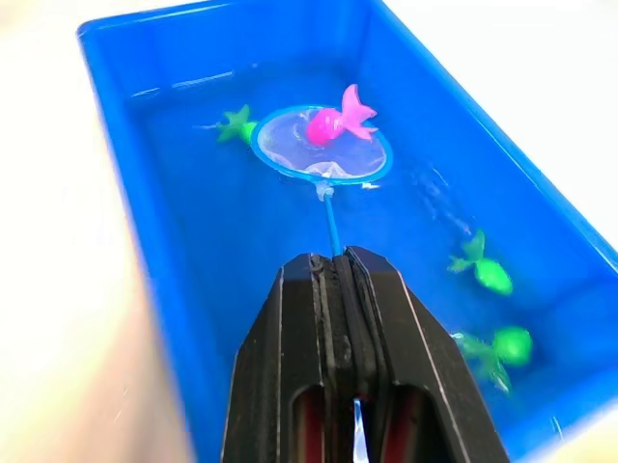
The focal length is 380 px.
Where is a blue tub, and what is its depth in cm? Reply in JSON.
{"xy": [305, 52], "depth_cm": 29.2}
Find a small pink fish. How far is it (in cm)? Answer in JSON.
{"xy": [329, 122], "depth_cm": 21.1}
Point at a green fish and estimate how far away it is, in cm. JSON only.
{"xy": [490, 274], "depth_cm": 20.6}
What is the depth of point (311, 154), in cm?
20.3
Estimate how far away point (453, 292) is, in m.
0.208
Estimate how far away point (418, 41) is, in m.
0.236
